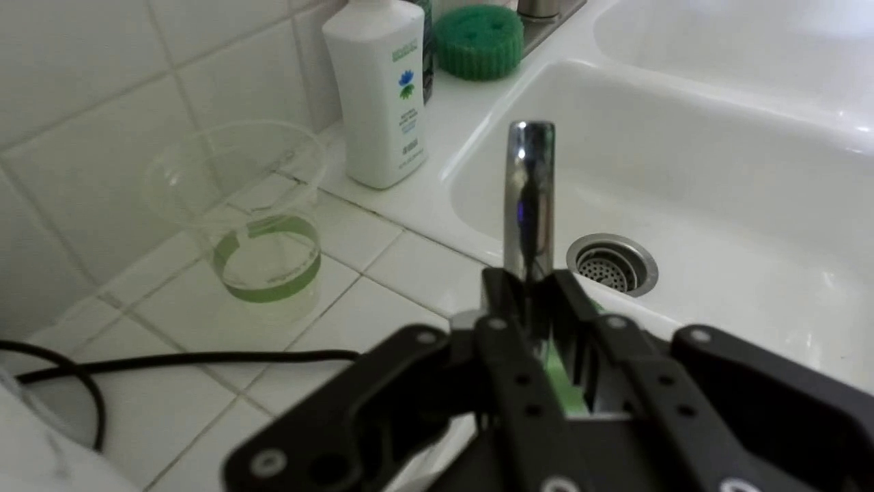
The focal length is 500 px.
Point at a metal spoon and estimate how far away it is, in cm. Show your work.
Location: (530, 198)
Endpoints: (504, 238), (552, 239)
Size in the image = √((552 − 504)² + (239 − 238)²) = 48 px
Actual size ≈ 1.6 cm
Distance from the camera = focal length × actual size ÷ size in the image = 500 × 1.6 ÷ 48 = 16.7 cm
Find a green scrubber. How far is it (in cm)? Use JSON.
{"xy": [480, 42], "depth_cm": 54.1}
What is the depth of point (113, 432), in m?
0.282
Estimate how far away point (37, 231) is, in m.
0.300
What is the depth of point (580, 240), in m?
0.675
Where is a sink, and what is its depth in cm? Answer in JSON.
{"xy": [723, 178], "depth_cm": 63.7}
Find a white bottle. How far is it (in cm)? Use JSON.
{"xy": [383, 95], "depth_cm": 36.7}
